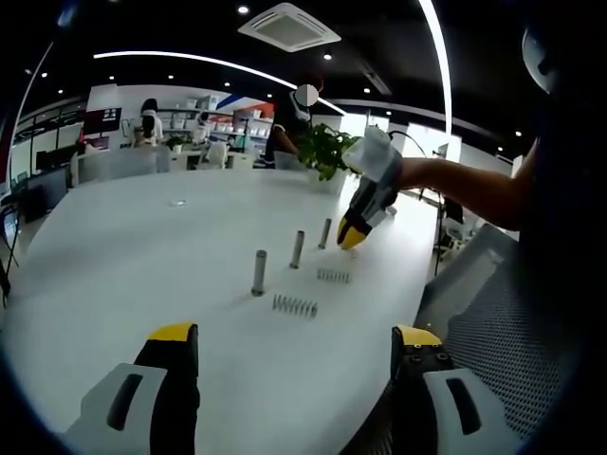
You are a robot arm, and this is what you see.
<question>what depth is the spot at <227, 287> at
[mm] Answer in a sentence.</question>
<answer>From the viewpoint of this photo, the spot at <227, 287> is 238 millimetres away.</answer>
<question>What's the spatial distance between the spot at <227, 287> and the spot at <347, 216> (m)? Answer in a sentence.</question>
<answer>The spot at <227, 287> and the spot at <347, 216> are 0.229 metres apart.</answer>
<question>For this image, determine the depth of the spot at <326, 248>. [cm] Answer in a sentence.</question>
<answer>The distance from the camera to the spot at <326, 248> is 39.3 centimetres.</answer>
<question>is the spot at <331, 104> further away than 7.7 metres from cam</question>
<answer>No</answer>
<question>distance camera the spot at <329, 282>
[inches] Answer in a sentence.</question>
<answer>From where the picture was taken, the spot at <329, 282> is about 11.5 inches away.</answer>
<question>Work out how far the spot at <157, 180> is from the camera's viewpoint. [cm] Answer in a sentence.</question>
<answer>Relative to the camera, the spot at <157, 180> sits at a depth of 71.8 centimetres.</answer>
